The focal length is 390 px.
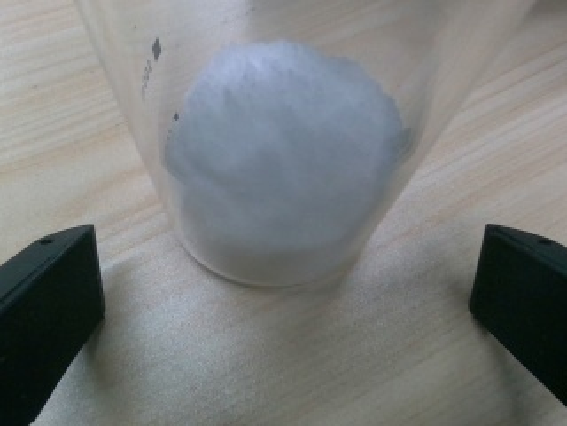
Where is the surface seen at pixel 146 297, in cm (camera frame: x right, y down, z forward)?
(-4.8, 2.9, 12.9)

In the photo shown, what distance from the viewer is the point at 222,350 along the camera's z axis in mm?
125

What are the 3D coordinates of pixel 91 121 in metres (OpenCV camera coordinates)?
(-0.084, -0.040, 0.160)

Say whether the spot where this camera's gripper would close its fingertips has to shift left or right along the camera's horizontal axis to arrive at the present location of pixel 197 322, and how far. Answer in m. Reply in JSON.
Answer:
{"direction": "left", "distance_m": 0.028}

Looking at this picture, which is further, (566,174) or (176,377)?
(566,174)

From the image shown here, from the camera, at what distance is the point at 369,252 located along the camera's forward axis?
0.474ft

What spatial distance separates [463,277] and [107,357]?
126 millimetres

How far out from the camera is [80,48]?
0.583 feet

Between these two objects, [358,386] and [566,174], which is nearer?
[358,386]

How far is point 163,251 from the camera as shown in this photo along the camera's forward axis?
0.14 metres

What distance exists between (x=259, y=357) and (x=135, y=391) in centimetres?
4.0

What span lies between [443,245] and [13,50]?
0.702ft

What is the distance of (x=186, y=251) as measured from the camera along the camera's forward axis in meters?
0.13

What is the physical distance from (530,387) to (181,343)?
105 millimetres

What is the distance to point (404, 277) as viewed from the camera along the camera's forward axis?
0.467 feet

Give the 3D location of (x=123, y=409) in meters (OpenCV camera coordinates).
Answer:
(-0.049, 0.060, 0.113)

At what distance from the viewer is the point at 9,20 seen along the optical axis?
0.607 feet

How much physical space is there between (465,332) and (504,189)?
0.07 meters

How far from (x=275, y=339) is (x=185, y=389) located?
33 millimetres

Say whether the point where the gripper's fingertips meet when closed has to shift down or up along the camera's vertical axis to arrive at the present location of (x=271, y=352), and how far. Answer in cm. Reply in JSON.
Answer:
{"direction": "down", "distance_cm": 3.8}

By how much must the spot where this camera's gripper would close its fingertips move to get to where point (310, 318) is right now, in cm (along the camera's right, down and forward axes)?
(1.0, 2.8, 1.8)

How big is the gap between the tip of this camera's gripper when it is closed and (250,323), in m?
0.04

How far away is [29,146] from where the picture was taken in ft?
0.50

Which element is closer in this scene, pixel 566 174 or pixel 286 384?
pixel 286 384

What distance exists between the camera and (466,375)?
0.13 meters
